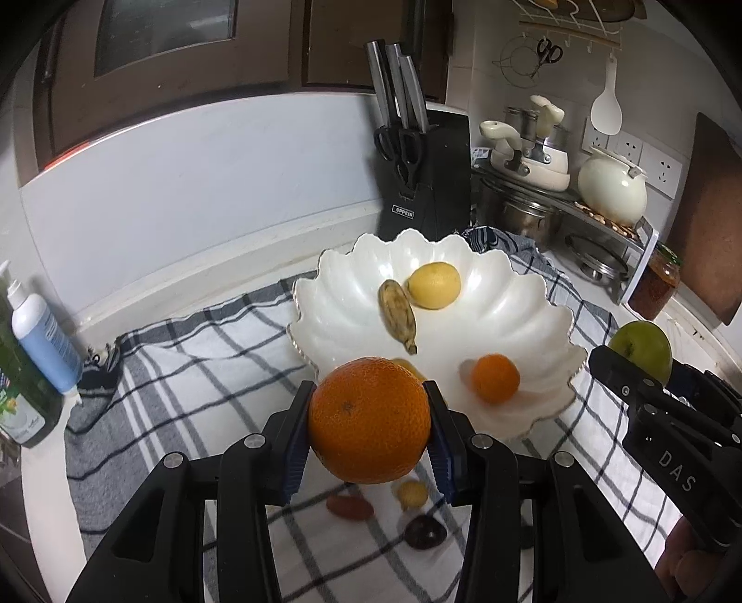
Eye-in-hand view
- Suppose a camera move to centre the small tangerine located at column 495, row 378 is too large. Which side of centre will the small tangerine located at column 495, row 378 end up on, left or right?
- Left.
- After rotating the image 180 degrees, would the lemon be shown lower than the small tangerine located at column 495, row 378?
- Yes.
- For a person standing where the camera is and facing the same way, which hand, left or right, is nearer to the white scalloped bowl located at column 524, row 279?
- Right.
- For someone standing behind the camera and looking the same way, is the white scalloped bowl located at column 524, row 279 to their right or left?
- Right.
